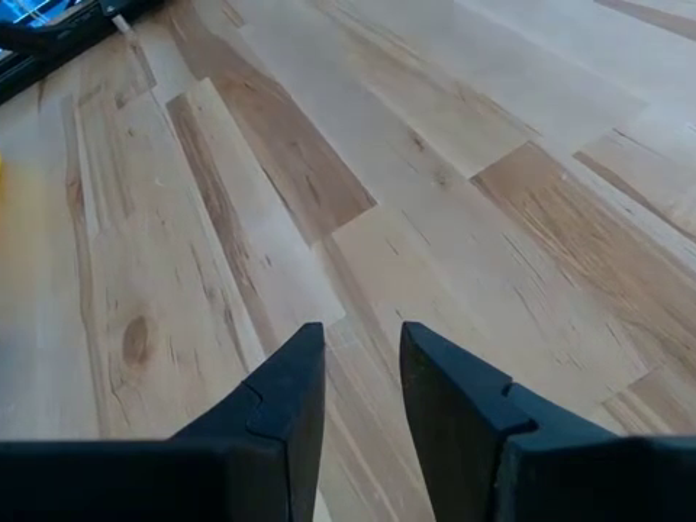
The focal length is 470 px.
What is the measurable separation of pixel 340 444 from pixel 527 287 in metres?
0.101

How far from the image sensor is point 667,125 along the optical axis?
0.737 ft

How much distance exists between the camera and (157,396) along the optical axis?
231mm

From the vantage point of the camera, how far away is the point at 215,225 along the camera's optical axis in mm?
288

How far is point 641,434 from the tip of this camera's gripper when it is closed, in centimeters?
11.4

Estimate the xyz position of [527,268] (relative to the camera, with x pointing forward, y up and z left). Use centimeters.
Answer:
(20.8, -0.3, -7.7)

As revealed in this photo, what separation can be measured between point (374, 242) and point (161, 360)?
127 mm

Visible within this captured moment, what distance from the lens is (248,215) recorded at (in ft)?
0.929

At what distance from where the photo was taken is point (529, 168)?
236 mm

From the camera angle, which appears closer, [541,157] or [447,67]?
[541,157]

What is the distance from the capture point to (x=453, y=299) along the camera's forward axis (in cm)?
21.0

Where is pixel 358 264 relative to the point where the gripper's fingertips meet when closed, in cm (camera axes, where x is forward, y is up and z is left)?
(12.8, 1.7, -0.1)

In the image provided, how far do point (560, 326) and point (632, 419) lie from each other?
4.0cm

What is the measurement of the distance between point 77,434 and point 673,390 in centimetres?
26.3

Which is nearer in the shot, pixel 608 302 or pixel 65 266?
pixel 608 302

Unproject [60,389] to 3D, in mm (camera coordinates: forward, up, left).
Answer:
(255, -72, 162)

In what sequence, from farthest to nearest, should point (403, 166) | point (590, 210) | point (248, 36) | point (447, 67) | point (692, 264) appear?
point (248, 36), point (447, 67), point (403, 166), point (590, 210), point (692, 264)

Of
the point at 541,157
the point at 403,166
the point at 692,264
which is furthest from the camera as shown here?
the point at 403,166

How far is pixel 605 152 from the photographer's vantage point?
8.95 inches

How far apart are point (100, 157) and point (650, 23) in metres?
0.391

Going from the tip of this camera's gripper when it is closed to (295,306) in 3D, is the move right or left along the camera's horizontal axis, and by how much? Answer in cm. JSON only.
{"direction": "left", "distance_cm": 3.1}

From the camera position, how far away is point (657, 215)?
20.2cm

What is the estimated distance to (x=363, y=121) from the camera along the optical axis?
0.974 feet

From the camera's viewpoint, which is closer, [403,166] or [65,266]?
[403,166]

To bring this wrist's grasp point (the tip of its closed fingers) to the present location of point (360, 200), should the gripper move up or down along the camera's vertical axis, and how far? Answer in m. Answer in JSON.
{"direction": "up", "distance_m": 0.052}

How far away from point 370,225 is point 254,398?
0.186 meters

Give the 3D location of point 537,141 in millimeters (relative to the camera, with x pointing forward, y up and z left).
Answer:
(244, 60, -95)
